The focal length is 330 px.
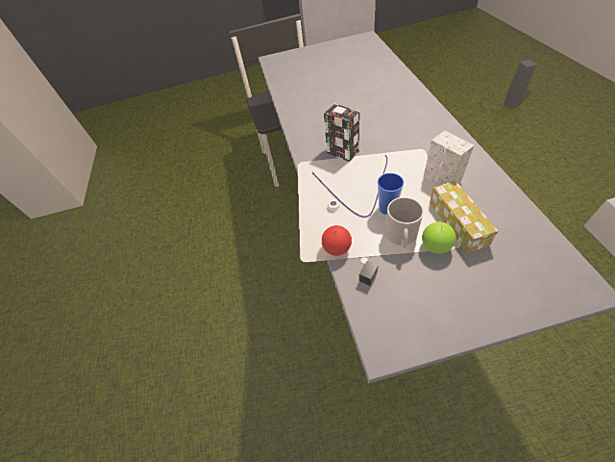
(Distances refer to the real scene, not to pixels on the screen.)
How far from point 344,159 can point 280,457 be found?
119.8 cm

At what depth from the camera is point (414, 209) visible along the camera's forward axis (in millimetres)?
908

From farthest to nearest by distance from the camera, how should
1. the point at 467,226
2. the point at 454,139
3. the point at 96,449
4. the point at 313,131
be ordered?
the point at 96,449 > the point at 313,131 > the point at 454,139 > the point at 467,226

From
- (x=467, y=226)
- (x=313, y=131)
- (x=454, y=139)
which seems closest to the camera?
(x=467, y=226)

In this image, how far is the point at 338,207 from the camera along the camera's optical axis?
3.351 ft

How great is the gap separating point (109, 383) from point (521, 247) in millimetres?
1810

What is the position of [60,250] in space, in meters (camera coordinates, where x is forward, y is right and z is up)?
(2.138, -1.596, -0.127)

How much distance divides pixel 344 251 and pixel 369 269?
8.2cm

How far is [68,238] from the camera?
7.208 ft

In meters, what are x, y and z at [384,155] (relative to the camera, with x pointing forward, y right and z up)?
(1.144, 0.267, 0.260)

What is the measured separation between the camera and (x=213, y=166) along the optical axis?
2481 millimetres

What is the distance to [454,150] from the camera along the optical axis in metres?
0.916

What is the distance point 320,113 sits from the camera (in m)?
1.345

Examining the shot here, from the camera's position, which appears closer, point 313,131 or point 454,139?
point 454,139

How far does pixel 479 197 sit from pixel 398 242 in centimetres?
30.7

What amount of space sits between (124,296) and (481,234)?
183.9 cm

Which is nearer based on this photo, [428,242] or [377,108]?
[428,242]

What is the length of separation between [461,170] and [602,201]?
154.9 centimetres

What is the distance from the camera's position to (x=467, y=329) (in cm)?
76.4

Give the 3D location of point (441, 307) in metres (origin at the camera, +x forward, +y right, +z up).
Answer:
(0.802, 0.324, -0.185)

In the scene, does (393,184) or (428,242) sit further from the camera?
(393,184)

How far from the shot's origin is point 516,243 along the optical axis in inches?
34.88

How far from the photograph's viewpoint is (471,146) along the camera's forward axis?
91.8 cm
